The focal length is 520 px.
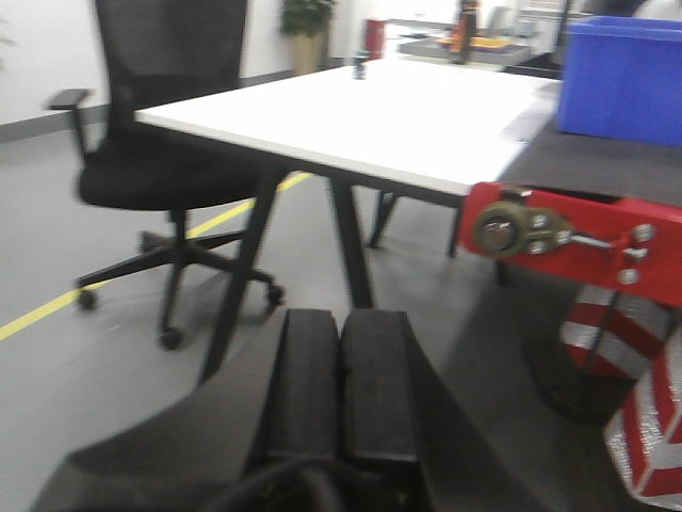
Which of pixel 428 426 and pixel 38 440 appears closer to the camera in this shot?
pixel 428 426

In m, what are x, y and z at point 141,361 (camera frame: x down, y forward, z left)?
(0.373, 1.563, 0.549)

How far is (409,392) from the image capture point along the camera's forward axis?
89mm

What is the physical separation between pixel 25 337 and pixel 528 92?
157.5cm

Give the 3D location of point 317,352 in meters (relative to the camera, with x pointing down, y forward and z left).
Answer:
(0.023, 0.102, 0.002)

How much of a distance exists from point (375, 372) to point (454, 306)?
6.165 ft

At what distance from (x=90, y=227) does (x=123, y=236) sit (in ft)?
0.606

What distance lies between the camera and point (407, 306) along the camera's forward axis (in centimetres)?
189.5

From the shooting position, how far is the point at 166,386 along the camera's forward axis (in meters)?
1.461

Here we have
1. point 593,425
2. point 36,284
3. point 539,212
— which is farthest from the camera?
point 36,284

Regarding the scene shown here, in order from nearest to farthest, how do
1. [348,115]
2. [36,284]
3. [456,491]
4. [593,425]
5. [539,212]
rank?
[456,491] → [539,212] → [348,115] → [593,425] → [36,284]

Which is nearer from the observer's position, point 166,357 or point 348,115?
point 348,115

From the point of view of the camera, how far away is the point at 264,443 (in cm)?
7.7

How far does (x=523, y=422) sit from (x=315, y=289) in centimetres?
83.5

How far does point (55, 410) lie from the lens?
137.4 centimetres

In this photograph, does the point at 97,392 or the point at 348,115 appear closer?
the point at 348,115

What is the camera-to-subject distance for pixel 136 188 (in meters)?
1.473

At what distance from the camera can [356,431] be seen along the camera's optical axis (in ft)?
0.264

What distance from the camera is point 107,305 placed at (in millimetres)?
1799

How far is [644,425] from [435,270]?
1.115 metres

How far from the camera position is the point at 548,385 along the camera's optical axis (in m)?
1.474

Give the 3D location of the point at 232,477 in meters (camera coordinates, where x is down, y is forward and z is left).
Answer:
(0.029, 0.063, 0.011)

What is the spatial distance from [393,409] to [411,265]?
213.3 centimetres
